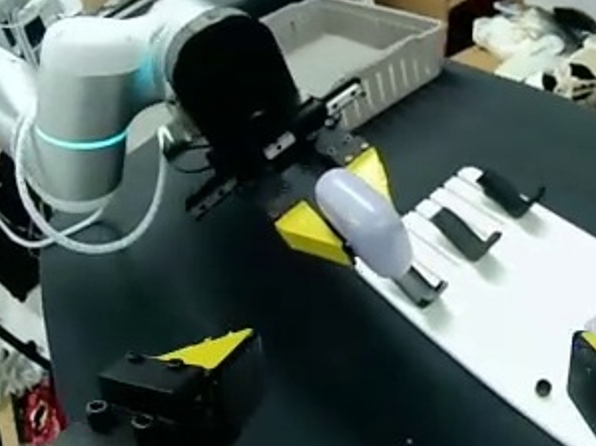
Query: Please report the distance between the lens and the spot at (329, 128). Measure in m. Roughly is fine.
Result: 0.24
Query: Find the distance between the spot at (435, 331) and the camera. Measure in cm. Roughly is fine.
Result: 31
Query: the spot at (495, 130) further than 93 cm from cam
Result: No.
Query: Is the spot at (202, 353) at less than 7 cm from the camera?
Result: No.
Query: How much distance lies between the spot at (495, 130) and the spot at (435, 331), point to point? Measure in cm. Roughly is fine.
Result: 26
